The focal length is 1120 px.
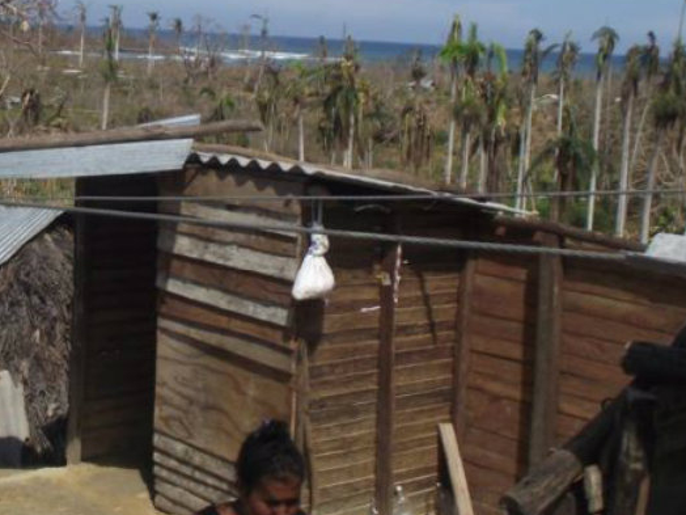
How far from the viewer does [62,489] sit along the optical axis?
908 cm

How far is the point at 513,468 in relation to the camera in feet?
25.4

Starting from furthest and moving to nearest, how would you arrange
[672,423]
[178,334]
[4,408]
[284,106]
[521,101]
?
[284,106] → [521,101] → [4,408] → [178,334] → [672,423]

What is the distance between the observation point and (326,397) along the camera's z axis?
7567mm

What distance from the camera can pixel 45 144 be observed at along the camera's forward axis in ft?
25.3

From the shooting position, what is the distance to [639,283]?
6.99 meters

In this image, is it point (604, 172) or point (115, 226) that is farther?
point (604, 172)

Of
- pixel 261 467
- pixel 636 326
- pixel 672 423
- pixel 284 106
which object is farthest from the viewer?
pixel 284 106

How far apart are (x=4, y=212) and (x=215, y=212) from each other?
4273 millimetres

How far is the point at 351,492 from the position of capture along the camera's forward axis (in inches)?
307

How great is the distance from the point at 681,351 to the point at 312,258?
12.4 feet

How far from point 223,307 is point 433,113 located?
3829cm

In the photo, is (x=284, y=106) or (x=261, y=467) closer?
(x=261, y=467)

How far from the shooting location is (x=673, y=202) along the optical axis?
2784 cm

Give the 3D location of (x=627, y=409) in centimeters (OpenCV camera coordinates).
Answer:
(86, 47, 359)

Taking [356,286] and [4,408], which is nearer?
[356,286]

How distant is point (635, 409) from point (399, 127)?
108ft

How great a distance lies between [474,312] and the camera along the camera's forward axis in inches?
312

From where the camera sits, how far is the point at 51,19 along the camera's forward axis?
1710cm

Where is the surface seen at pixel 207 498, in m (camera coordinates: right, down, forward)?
(-1.00, 1.79, 8.26)

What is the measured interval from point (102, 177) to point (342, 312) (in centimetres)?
309

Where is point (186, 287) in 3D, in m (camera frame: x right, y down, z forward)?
(-1.16, 0.22, 8.29)

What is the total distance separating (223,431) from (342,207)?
1911 mm
